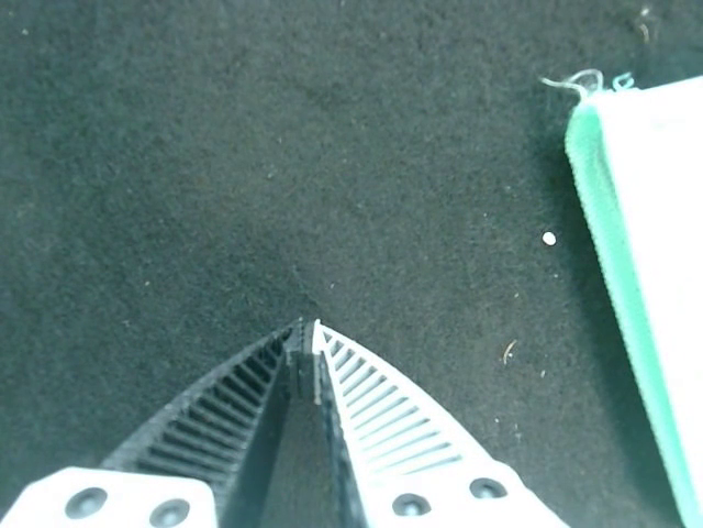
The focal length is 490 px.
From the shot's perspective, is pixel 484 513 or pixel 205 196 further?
pixel 205 196

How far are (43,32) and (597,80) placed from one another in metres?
0.179

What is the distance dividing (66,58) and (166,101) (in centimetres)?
3.6

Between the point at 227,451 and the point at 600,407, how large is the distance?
123 millimetres

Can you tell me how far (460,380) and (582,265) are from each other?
2.10 inches

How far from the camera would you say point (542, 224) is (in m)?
0.159

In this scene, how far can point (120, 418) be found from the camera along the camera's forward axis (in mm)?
162

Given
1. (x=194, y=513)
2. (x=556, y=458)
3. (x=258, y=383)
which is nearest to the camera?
(x=194, y=513)

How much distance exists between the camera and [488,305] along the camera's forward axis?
0.160 meters

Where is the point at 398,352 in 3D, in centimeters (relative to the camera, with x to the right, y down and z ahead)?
(1.6, 2.7, 16.1)

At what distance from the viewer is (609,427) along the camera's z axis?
160 millimetres

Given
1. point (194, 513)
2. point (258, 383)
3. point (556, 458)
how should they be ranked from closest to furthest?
1. point (194, 513)
2. point (258, 383)
3. point (556, 458)

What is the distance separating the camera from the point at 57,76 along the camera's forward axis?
16.3 centimetres

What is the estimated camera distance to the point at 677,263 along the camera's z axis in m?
0.150

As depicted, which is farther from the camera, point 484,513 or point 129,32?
point 129,32

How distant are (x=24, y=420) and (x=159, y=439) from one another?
0.355 feet

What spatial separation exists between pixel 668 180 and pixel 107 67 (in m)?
0.179

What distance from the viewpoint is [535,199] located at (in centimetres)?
15.8

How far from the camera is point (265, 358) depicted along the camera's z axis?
125 millimetres

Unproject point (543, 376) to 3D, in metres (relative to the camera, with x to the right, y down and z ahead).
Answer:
(0.063, 0.034, 0.160)

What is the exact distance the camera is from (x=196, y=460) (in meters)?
0.090

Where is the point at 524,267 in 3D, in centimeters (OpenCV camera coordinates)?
(5.6, -0.1, 15.9)

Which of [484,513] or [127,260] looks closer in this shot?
[484,513]
